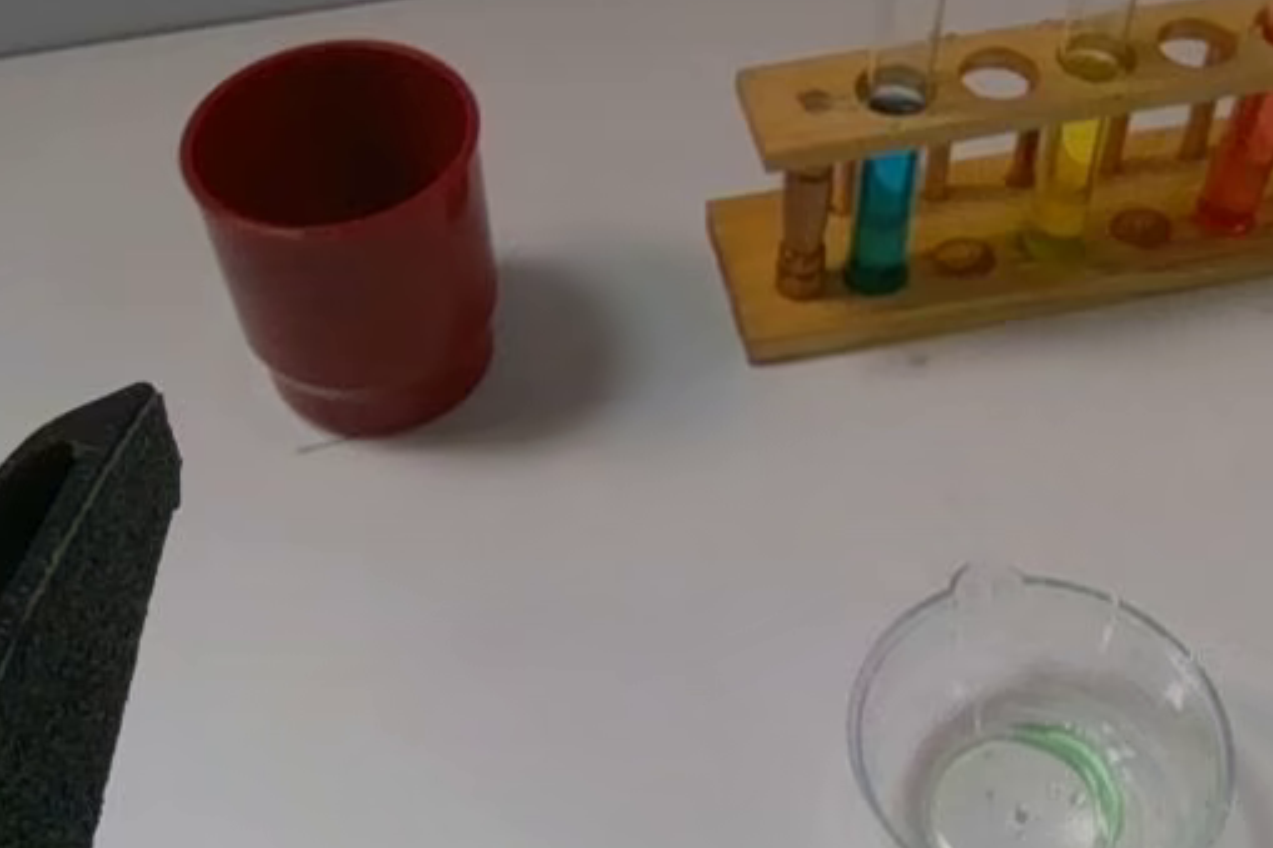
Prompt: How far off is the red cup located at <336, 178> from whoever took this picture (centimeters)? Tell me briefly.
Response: The red cup located at <336, 178> lies at roughly 49.4cm from the camera.

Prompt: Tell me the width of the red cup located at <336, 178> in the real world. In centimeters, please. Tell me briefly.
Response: The red cup located at <336, 178> is approximately 7.4cm in width.

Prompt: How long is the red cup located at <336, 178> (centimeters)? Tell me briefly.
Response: From one end to the other, the red cup located at <336, 178> is roughly 11.2cm.

